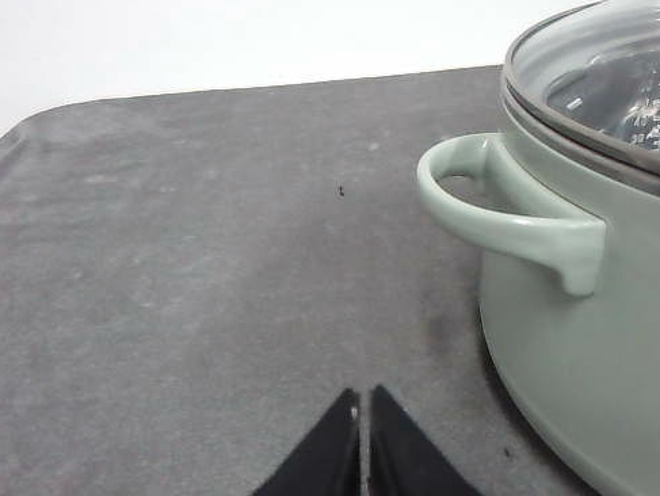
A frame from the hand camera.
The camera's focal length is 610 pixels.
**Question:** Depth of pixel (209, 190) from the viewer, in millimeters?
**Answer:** Maybe 508 mm.

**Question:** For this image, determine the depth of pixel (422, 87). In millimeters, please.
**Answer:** I'd estimate 683 mm.

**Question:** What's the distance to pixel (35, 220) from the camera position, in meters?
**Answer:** Looks like 0.491 m.

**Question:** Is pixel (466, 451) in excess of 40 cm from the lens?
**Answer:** no

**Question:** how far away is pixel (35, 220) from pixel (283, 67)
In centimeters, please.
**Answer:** Estimated: 33.9 cm.

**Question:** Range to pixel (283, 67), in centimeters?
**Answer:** The camera is 71.6 cm from pixel (283, 67).

